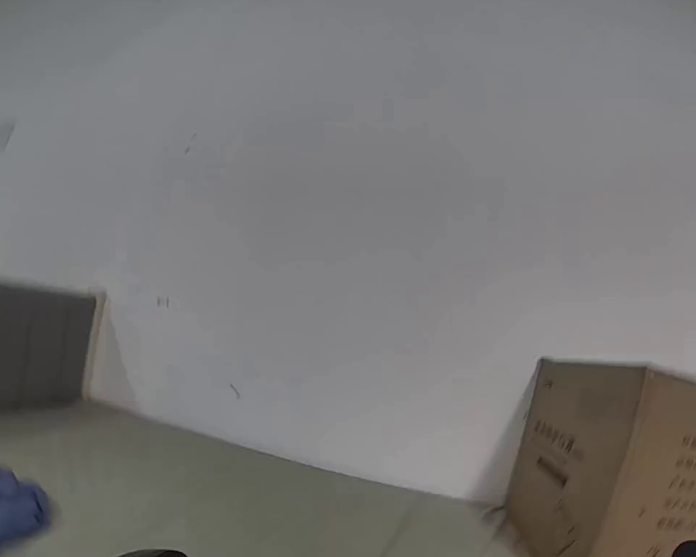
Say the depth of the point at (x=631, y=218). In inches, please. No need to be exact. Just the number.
46

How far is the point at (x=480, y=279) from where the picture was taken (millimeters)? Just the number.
1216

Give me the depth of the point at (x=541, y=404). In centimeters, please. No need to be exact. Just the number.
104

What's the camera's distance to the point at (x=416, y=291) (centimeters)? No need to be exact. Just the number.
124

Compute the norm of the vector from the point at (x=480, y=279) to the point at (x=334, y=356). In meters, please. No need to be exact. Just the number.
0.50

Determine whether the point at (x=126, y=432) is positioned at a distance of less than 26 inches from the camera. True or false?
False.

